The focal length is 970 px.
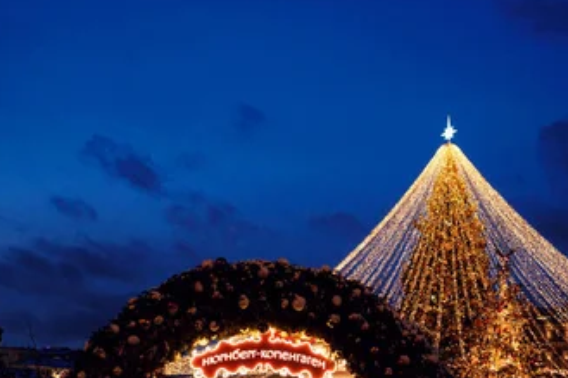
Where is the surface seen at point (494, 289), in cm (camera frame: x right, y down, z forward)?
(791, 376, 3573)

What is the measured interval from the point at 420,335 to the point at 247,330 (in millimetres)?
2124

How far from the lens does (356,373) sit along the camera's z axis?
37.2ft

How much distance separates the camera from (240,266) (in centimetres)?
1173

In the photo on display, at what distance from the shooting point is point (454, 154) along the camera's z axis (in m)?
29.4

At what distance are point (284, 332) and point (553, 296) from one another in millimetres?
15317

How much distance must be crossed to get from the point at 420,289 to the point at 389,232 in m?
9.34

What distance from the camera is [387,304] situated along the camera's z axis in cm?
1140

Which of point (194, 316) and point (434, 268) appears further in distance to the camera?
point (434, 268)

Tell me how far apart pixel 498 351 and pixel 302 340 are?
22859mm

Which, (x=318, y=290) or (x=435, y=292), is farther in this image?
(x=435, y=292)

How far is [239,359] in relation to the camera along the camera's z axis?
1292cm

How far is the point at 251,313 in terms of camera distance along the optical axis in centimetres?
1152

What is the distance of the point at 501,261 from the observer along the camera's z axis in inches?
1372

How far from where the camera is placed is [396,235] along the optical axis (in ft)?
89.6

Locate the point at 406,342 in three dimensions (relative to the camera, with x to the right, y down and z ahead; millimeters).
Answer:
(1422, 1788, 11111)

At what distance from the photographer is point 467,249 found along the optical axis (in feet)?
116

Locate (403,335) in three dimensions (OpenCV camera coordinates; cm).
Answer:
(139, 171, 1114)

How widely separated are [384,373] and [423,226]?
78.6 ft

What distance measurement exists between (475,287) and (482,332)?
1.66 metres

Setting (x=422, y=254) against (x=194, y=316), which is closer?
(x=194, y=316)
